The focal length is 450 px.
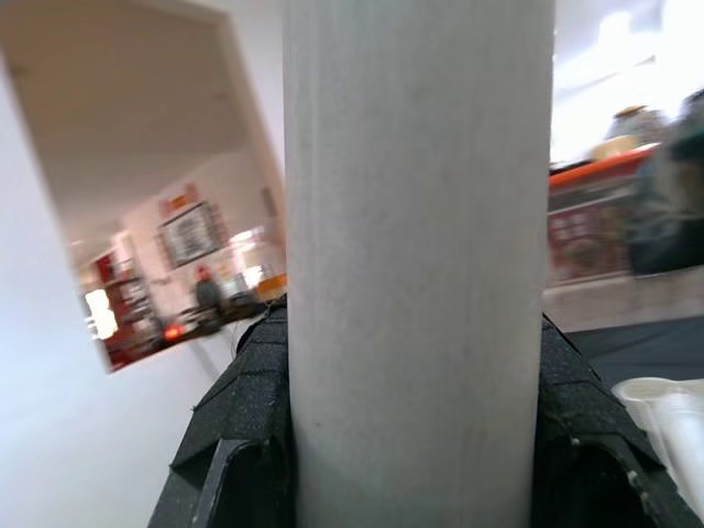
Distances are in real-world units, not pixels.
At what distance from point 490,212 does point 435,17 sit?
2.4cm

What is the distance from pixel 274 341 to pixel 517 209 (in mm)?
42

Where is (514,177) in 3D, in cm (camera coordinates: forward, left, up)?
(5.5, -2.0, 1.0)

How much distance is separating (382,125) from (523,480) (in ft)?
0.168

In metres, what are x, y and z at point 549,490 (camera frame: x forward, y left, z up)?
(0.060, -0.027, -0.031)

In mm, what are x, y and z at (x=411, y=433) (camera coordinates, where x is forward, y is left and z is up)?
(55, -7, -22)

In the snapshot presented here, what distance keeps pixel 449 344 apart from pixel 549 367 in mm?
23

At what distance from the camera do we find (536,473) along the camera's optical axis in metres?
0.062

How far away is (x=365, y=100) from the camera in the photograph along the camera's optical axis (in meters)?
0.052

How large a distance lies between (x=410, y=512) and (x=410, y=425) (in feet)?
0.040

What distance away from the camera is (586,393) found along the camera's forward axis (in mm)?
63

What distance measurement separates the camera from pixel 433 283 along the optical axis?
0.054m

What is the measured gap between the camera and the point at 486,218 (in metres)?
0.055

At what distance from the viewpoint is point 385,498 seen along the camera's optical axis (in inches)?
2.24

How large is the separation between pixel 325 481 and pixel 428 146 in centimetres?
4.5

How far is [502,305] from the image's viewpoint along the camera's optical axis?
0.184ft

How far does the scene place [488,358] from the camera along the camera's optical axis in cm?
5.6

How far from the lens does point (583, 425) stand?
0.058 m
